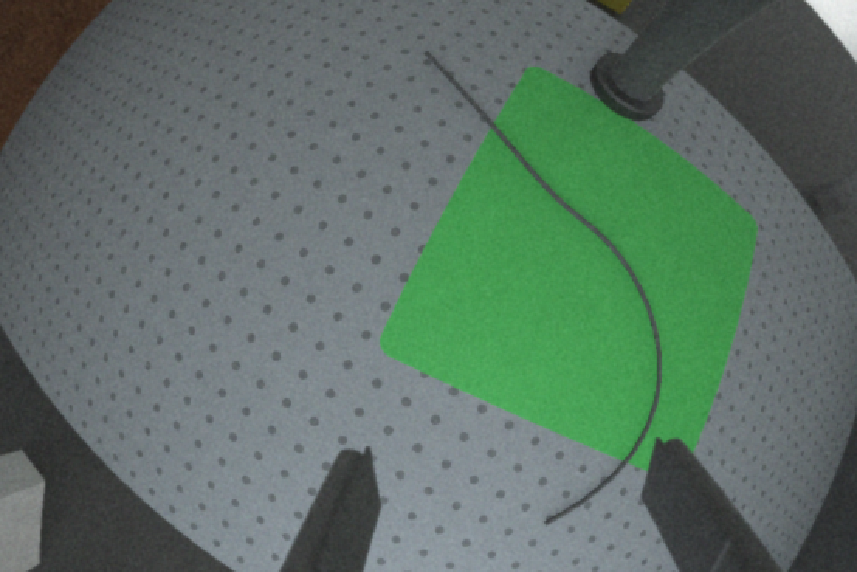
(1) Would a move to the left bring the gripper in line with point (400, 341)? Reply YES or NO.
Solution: YES
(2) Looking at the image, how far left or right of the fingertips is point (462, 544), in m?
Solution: left by 0.019 m
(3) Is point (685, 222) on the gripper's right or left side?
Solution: right
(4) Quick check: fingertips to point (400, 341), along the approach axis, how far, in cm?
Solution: approximately 22.3 cm
